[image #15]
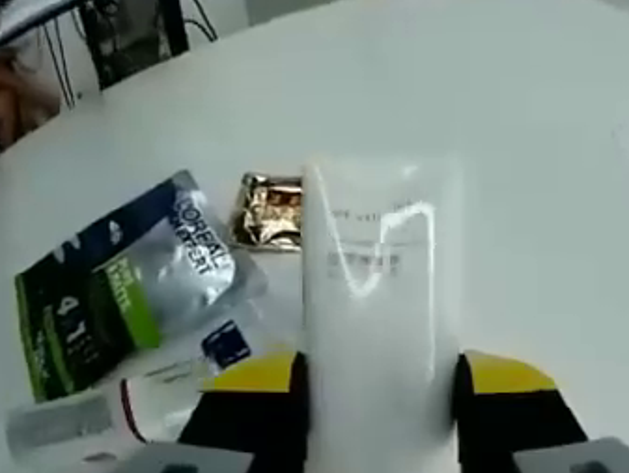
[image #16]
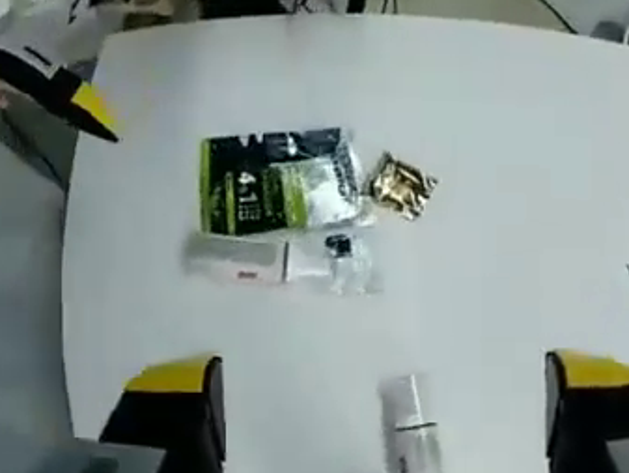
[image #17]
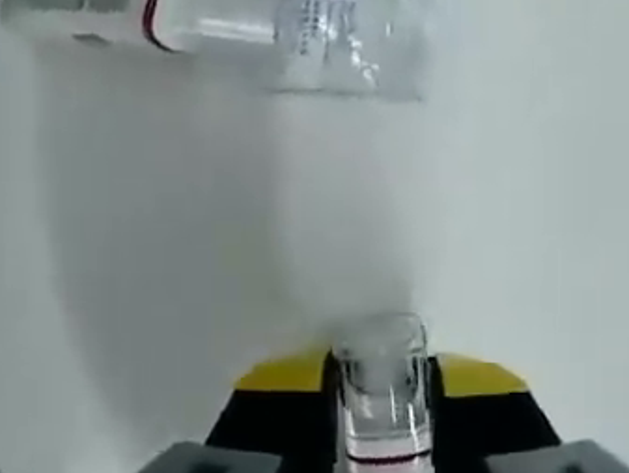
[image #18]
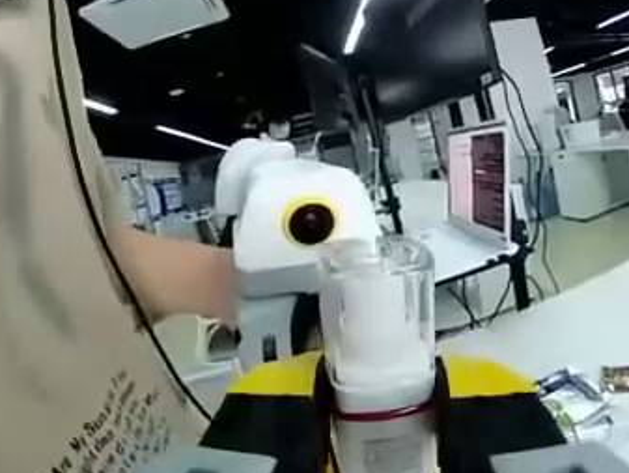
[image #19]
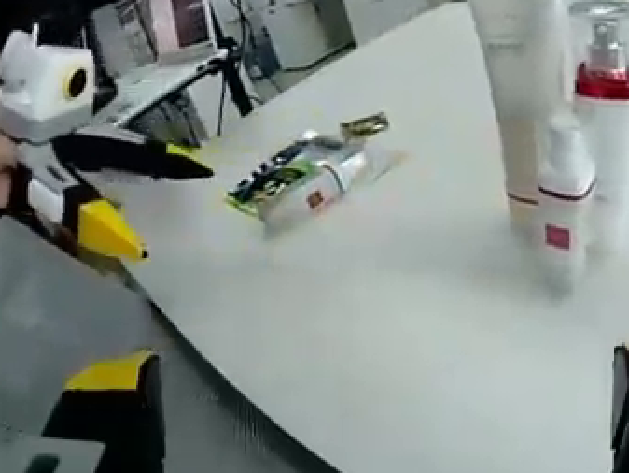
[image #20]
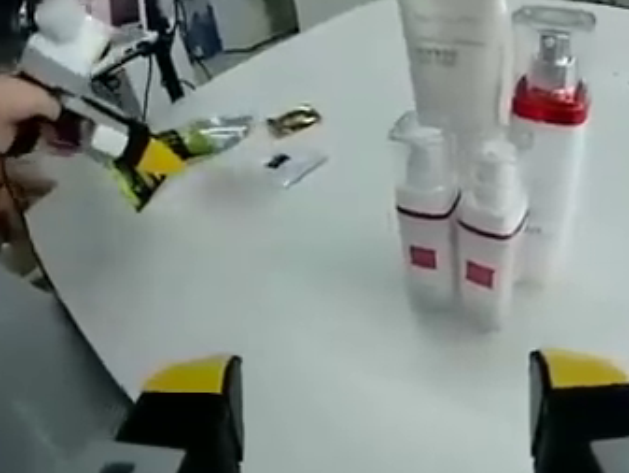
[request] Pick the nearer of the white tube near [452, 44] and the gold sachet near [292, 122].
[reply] white tube
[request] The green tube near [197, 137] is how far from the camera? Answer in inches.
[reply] 13.8
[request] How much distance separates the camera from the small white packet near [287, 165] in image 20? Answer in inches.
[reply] 16.0
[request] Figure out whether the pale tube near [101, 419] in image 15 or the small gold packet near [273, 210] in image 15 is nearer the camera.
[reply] pale tube
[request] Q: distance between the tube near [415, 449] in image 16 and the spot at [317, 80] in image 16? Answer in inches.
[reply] 15.8
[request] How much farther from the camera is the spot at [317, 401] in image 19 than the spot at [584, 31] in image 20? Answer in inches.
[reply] 4.4
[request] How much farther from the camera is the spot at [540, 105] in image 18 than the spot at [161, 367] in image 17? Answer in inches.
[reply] 137.2
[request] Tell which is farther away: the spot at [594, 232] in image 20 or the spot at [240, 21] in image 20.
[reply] spot at [240, 21] in image 20
